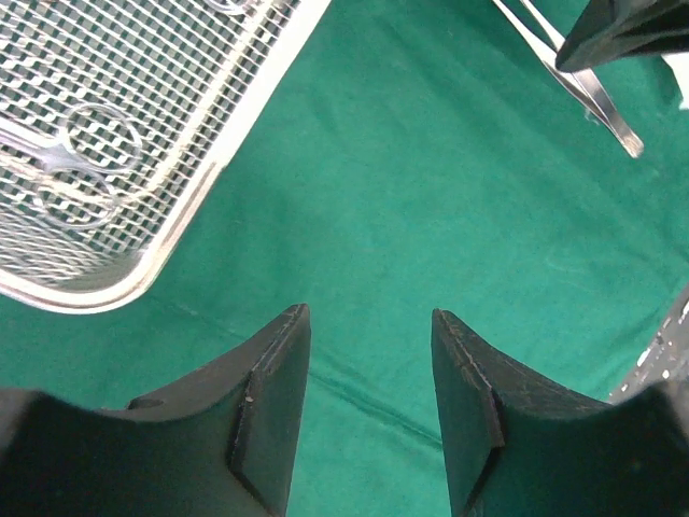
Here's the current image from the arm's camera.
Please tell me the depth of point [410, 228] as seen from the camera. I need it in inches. Point [410, 228] appears at a camera distance of 9.9 inches.
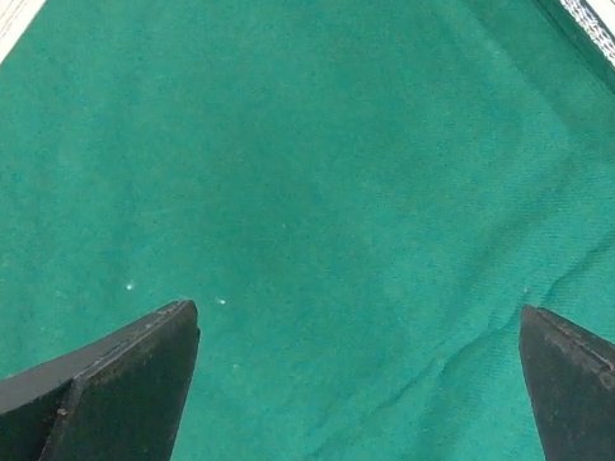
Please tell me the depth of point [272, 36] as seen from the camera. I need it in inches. Point [272, 36] appears at a camera distance of 11.7 inches.
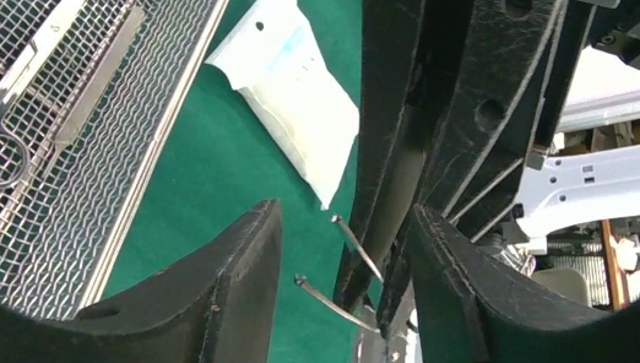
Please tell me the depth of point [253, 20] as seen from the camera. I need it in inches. Point [253, 20] appears at a camera distance of 15.3 inches.
